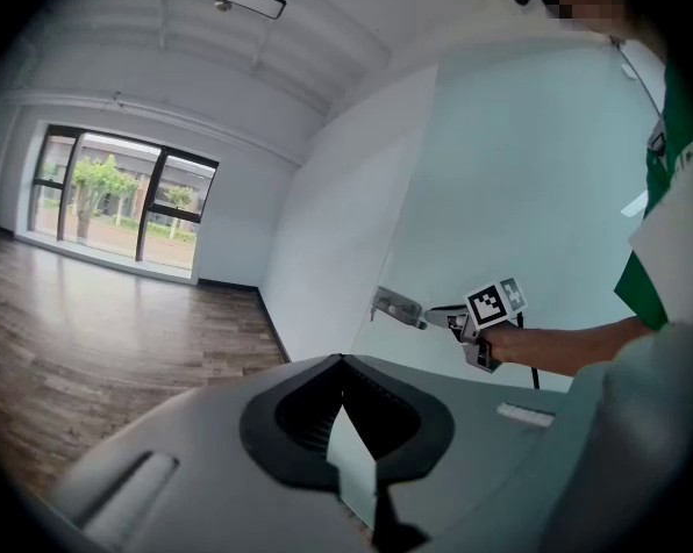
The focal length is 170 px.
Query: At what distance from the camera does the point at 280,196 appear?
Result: 238 cm
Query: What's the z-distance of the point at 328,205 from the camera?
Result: 135 cm
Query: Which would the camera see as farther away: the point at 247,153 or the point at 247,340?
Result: The point at 247,153
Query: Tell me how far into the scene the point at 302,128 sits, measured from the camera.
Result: 211 cm
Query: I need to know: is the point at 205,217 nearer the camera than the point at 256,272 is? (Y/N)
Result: Y
